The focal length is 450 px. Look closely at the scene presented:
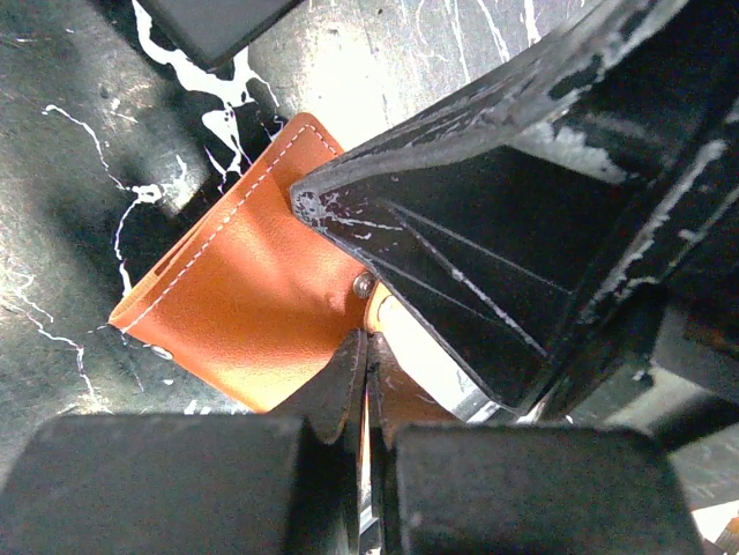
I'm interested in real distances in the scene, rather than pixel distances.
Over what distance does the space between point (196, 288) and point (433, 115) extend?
0.076 m

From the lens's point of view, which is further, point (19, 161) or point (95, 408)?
point (95, 408)

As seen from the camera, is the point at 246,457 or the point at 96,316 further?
the point at 96,316

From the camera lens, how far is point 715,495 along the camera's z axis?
0.194ft

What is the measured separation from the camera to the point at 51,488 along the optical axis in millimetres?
31

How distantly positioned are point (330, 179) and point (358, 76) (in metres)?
0.058

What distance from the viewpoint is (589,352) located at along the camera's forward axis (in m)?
0.069

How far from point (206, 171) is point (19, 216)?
45mm

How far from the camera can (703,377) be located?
0.169 feet

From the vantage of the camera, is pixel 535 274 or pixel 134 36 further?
pixel 134 36

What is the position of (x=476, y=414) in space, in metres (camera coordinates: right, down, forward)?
(0.053, 0.067, 0.227)

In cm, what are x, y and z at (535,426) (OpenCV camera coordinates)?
(1.2, 1.1, 3.4)

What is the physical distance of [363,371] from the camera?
107mm

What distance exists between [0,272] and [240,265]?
2.19 inches

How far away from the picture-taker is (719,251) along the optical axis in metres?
0.046

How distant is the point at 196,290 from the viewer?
12.1 cm

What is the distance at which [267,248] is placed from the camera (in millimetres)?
128

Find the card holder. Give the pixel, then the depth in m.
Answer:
(232, 313), 0.127 m
